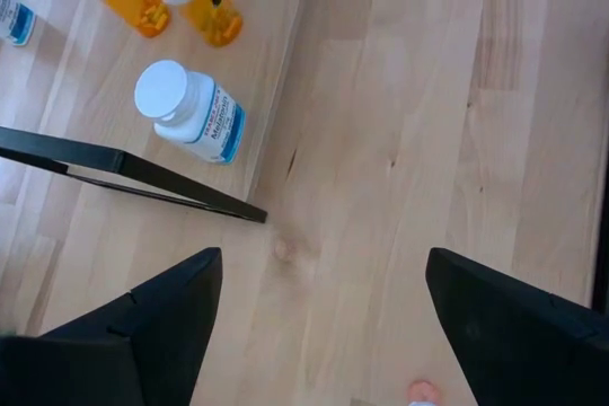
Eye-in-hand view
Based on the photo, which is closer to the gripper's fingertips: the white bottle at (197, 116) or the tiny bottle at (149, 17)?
white bottle
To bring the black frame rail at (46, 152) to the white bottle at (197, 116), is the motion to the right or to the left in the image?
right
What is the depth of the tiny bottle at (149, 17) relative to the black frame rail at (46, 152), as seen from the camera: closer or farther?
farther
